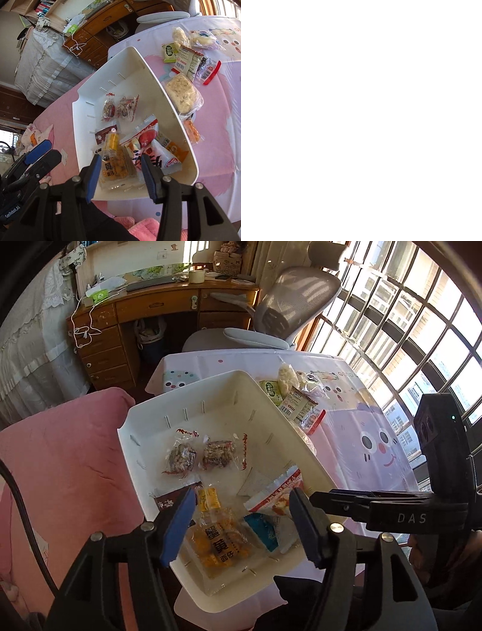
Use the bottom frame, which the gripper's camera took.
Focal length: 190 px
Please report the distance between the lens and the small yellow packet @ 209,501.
approx. 26.1cm
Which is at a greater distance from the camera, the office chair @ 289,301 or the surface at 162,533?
the office chair @ 289,301
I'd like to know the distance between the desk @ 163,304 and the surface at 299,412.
approx. 98.3cm
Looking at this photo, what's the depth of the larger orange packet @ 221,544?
approx. 22.2cm
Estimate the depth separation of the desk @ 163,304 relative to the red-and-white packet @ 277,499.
approx. 52.1cm
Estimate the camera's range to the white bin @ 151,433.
approx. 32.5cm
